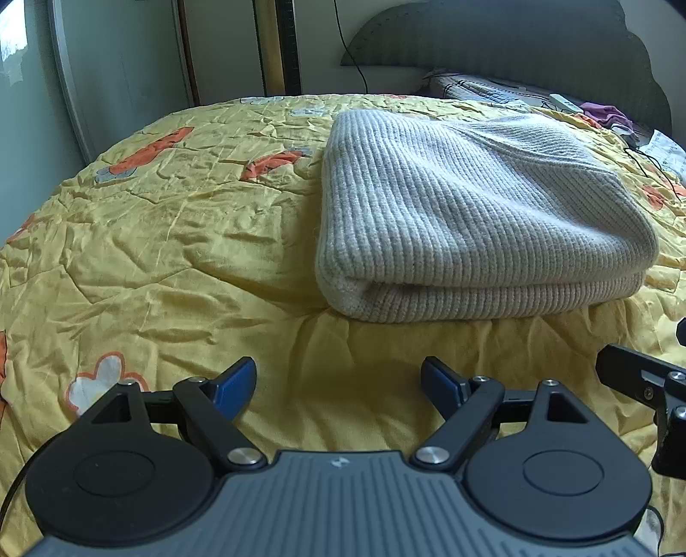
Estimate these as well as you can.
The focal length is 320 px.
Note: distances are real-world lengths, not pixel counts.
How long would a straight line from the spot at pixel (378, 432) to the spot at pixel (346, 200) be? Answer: Roughly 119 millimetres in a straight line.
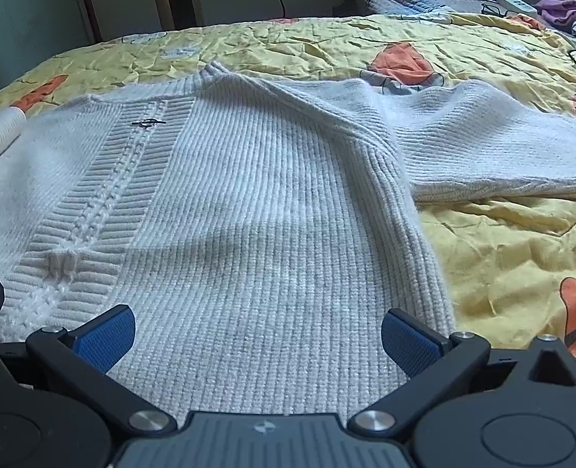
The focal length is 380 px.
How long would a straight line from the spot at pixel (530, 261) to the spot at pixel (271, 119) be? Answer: Roughly 256 millimetres in a straight line.
